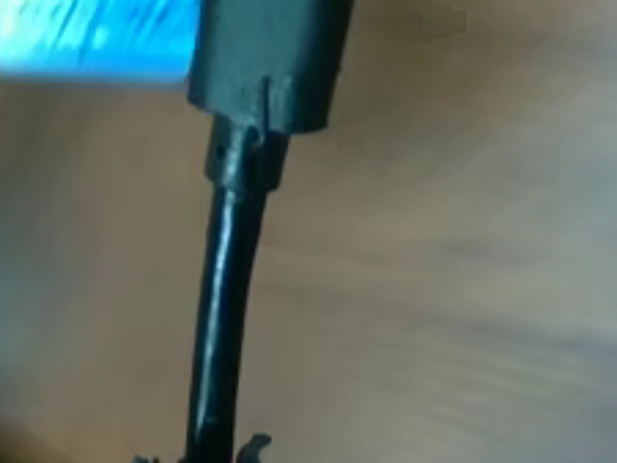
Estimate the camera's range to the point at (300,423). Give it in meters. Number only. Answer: 0.409
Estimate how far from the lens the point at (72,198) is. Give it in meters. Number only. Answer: 0.479
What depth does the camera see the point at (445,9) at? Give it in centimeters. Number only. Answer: 36.8
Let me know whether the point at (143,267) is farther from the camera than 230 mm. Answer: Yes.
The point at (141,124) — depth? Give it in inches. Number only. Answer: 17.8
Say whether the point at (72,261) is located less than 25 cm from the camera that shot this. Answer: No.
